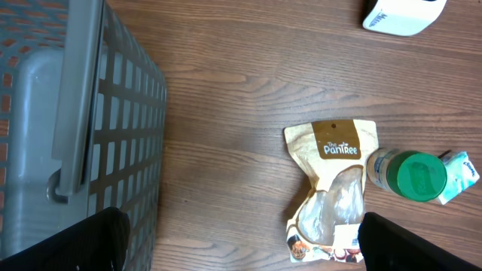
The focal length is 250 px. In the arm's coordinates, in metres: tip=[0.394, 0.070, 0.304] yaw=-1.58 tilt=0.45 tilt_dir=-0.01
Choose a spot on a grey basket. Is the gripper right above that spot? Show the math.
Grey basket: at (84, 93)
Going straight down, the gripper lands at: (241, 155)
Error right in the picture ≈ -0.085 m
Error up in the picture ≈ 0.055 m
Picture right, in the arm's axes = (cos(yaw), sin(yaw)) = (cos(-1.58), sin(-1.58)) = (-0.009, -1.000)
Picture up, in the arm's axes = (-sin(yaw), cos(yaw)) = (1.000, -0.009)
Move = error right · picture right + error up · picture up = -0.085 · (-0.009, -1.000) + 0.055 · (1.000, -0.009) = (0.056, 0.085) m
New position = tip + move = (0.394, 0.070) + (0.056, 0.085) = (0.450, 0.155) m
Length of the move = √(0.056² + 0.085²) = 0.102 m
Lined up (within 0.02 m)? 0.102 ≥ 0.02, so no
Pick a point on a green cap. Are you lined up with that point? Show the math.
Green cap: at (417, 172)
Going straight down, the gripper lands at: (241, 155)
Error right in the picture ≈ 0.233 m
Error up in the picture ≈ -0.014 m
Picture right, in the arm's axes = (cos(yaw), sin(yaw)) = (cos(-1.58), sin(-1.58)) = (-0.009, -1.000)
Picture up, in the arm's axes = (-sin(yaw), cos(yaw)) = (1.000, -0.009)
Move = error right · picture right + error up · picture up = 0.233 · (-0.009, -1.000) + (-0.014) · (1.000, -0.009) = (-0.016, -0.233) m
New position = tip + move = (0.394, 0.070) + (-0.016, -0.233) = (0.378, -0.163) m
Length of the move = √((-0.016)² + (-0.233)²) = 0.234 m
Lined up (within 0.02 m)? 0.234 ≥ 0.02, so no
